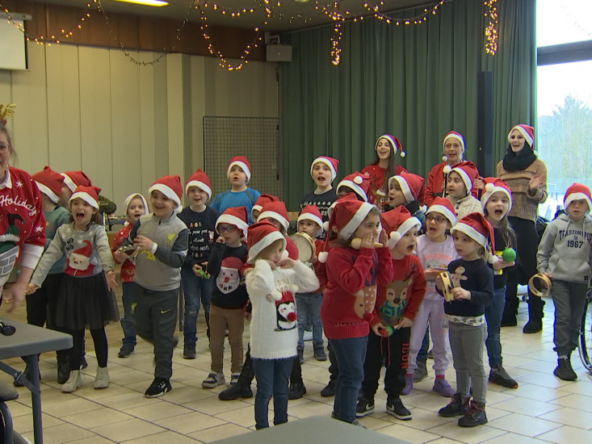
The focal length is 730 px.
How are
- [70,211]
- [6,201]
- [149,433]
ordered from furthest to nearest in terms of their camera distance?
1. [70,211]
2. [149,433]
3. [6,201]

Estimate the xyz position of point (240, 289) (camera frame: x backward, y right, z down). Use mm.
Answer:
(-4050, -311, 377)

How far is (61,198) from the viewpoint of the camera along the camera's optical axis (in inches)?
188

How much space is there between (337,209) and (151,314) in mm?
1480

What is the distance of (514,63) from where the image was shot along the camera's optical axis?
7491 millimetres

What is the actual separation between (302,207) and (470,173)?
3.90ft

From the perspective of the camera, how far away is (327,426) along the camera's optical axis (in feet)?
5.36

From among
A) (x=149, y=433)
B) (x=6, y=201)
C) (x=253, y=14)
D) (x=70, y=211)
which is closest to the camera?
(x=6, y=201)

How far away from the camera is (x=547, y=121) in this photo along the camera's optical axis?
7.62 meters

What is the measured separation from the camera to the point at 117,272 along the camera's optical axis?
8229 mm

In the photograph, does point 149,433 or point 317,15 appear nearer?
point 149,433

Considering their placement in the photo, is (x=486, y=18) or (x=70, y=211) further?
(x=486, y=18)

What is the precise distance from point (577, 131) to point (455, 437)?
483 centimetres

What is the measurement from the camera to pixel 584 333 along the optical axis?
4587mm

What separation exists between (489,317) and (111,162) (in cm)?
611

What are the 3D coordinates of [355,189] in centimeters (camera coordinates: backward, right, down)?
(-497, 41, -22)

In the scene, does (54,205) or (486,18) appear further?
(486,18)

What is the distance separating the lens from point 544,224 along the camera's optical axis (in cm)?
661

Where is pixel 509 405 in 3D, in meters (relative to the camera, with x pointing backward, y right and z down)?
(-3.99, 1.17, 1.01)

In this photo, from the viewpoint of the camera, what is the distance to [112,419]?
3.78m

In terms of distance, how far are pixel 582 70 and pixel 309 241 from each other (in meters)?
4.65

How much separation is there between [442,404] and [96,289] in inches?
82.6

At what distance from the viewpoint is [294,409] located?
3908 mm
